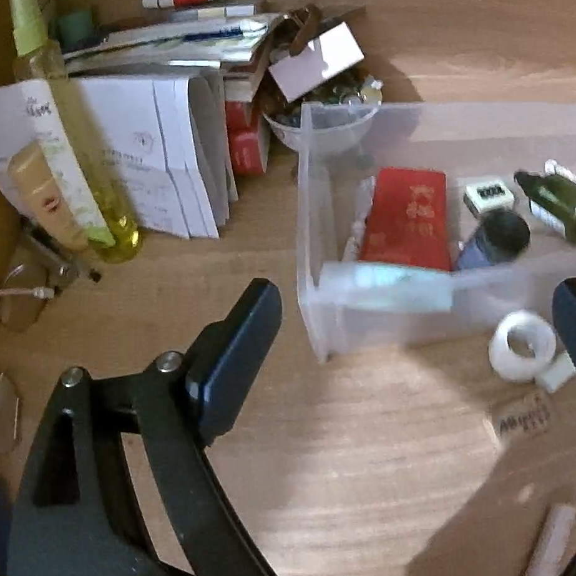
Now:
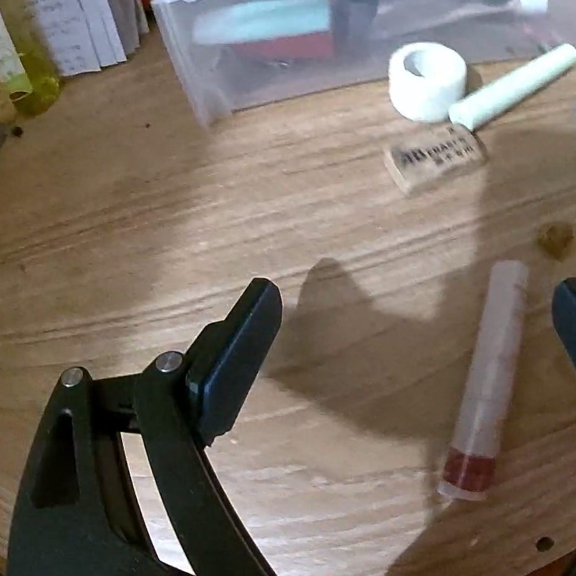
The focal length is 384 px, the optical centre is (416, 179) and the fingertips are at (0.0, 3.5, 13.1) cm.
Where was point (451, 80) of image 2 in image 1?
[544, 361]
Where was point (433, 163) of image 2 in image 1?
[522, 429]
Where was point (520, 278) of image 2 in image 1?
[569, 516]
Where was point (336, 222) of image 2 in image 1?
[444, 467]
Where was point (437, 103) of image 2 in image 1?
[529, 374]
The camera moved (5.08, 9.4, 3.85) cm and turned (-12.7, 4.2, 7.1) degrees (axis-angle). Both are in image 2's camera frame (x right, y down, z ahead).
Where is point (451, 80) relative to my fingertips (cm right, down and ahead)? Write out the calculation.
Match in image 1: (544, 361)
Lens distortion: too large to triangulate
Depth by eye ≈ 17.2 cm
Right of the camera = (x − centre x) × depth / focal length = (451 − 416) × 17.2 / 384 = 1.6 cm
Down from the camera = (y − centre y) × depth / focal length = (80 − 179) × 17.2 / 384 = -4.4 cm
From the fingertips = (right, down, depth) − fingertips = (1.6, -4.4, 17.2) − (0.0, 3.5, 13.1) = (1.6, -7.9, 4.1) cm
Between the fingers? no
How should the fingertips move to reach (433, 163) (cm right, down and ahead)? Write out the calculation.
Match in image 1: (522, 429)
Lens distortion: too large to triangulate
Depth by eye ≈ 16.0 cm
Right of the camera = (x − centre x) × depth / focal length = (433 − 416) × 16.0 / 384 = 0.7 cm
Down from the camera = (y − centre y) × depth / focal length = (163 − 179) × 16.0 / 384 = -0.7 cm
From the fingertips = (right, down, depth) − fingertips = (0.7, -0.7, 16.0) − (0.0, 3.5, 13.1) = (0.7, -4.2, 2.9) cm
Between the fingers? no
